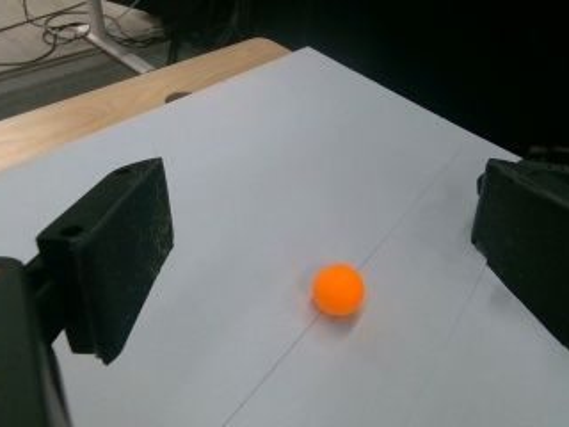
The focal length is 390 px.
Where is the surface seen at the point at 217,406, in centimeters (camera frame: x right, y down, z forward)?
(-4.3, 12.4, 24.8)

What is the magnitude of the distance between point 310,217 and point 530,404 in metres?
0.233

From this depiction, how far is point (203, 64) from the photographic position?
60.2cm

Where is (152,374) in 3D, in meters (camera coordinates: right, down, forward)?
(-0.087, 0.106, 0.256)

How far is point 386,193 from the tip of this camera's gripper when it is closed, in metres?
0.334

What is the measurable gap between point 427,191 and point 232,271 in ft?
0.817

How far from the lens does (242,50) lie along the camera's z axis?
0.659 metres

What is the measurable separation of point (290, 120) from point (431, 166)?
0.611ft

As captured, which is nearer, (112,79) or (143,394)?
(143,394)

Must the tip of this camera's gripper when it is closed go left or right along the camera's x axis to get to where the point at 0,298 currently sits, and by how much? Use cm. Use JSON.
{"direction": "left", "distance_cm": 5.1}

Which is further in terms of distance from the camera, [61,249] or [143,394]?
[143,394]

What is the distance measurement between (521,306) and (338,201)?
0.643ft

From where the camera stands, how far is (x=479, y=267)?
368mm

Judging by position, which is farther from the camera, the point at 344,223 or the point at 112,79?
the point at 112,79

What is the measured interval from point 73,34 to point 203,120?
1.947 metres

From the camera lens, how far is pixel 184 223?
0.348m

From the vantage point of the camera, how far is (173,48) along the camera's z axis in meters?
1.985

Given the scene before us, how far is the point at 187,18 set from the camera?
186.6cm

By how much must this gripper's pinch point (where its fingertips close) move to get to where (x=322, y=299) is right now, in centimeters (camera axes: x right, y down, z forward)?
(2.0, 6.9, 18.1)

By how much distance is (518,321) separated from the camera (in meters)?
0.331

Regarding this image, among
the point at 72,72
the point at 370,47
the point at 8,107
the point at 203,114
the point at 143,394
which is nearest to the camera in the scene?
the point at 143,394

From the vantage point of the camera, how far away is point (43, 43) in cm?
187.8

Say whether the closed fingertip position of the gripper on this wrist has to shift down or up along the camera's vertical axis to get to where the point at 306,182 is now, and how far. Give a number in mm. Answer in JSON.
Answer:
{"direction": "up", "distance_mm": 29}

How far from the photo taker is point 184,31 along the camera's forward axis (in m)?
1.984

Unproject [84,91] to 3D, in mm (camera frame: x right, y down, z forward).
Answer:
(-847, -517, 1661)

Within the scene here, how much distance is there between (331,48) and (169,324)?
4.768 feet

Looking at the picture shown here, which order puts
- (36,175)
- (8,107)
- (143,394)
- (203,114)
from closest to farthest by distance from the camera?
(143,394) → (36,175) → (203,114) → (8,107)
